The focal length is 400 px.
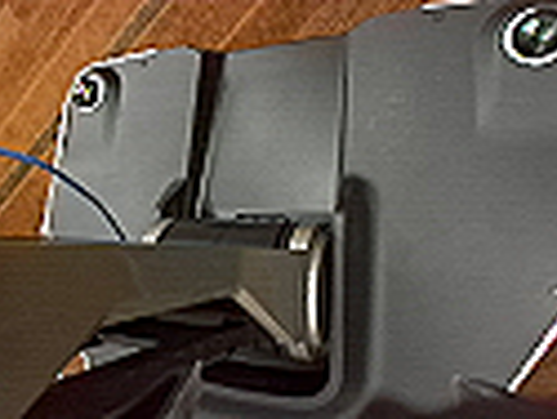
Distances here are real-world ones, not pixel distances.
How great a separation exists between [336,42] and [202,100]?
0.589 feet

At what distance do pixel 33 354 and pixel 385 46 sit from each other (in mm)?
418

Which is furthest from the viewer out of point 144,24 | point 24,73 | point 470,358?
point 24,73

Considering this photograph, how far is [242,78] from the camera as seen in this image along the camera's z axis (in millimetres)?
523

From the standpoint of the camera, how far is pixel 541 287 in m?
0.36

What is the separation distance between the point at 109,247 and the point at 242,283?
109 millimetres

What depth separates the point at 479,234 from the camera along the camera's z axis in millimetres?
379

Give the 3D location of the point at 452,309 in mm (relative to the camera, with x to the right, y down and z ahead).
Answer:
(158, 92, 373)

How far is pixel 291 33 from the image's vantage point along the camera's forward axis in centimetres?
73.7

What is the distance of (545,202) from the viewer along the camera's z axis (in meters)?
0.37

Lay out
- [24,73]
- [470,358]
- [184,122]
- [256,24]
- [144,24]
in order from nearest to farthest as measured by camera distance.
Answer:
[470,358] → [184,122] → [256,24] → [144,24] → [24,73]

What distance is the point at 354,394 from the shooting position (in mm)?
373

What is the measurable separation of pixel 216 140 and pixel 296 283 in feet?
0.87

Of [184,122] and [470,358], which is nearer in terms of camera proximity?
[470,358]

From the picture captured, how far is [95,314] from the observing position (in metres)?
0.16

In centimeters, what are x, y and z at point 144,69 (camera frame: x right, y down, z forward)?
(-18.0, -19.0, 53.8)

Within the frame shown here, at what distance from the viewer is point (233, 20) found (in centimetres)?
78.0

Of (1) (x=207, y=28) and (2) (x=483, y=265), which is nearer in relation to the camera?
(2) (x=483, y=265)

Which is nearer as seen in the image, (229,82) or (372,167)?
(372,167)

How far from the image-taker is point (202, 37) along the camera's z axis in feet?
2.65

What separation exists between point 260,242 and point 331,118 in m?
0.20

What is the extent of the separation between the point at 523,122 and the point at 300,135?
0.22 m

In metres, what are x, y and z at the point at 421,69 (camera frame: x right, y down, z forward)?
(0.145, -0.143, 0.414)
